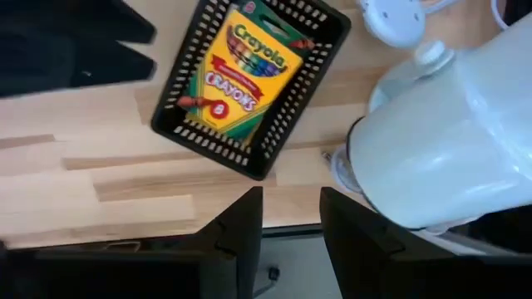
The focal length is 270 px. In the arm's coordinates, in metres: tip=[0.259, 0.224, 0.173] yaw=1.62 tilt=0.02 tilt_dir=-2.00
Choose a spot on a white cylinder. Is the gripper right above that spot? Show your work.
White cylinder: pixel (440, 145)
Spot straight below the gripper: (281, 117)
Error right in the image ≈ 0.090 m
Error up in the image ≈ 0.004 m
Image right, in the arm's axes = (cos(yaw), sin(yaw)) = (cos(1.62), sin(1.62)) = (-0.049, 0.999)
Image up, in the arm's axes = (-sin(yaw), cos(yaw)) = (-0.999, -0.049)
Move = error right × image right + error up × image up = 0.090 × (-0.049, 0.999) + 0.004 × (-0.999, -0.049) = (-0.008, 0.090) m
New position = tip + move = (0.259, 0.224) + (-0.008, 0.090) = (0.251, 0.314) m
Length of the move = √((-0.008)² + 0.090²) = 0.090 m
Lined up (within 0.02 m)? 0.090 ≥ 0.02, so no
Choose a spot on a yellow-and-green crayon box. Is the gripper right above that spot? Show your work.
Yellow-and-green crayon box: pixel (252, 62)
Spot straight below the gripper: (281, 117)
Error right in the image ≈ -0.026 m
Error up in the image ≈ 0.046 m
Image right, in the arm's axes = (cos(yaw), sin(yaw)) = (cos(1.62), sin(1.62)) = (-0.049, 0.999)
Image up, in the arm's axes = (-sin(yaw), cos(yaw)) = (-0.999, -0.049)
Move = error right × image right + error up × image up = -0.026 × (-0.049, 0.999) + 0.046 × (-0.999, -0.049) = (-0.045, -0.028) m
New position = tip + move = (0.259, 0.224) + (-0.045, -0.028) = (0.214, 0.196) m
Length of the move = √((-0.045)² + (-0.028)²) = 0.053 m
Lined up (within 0.02 m)? 0.053 ≥ 0.02, so no
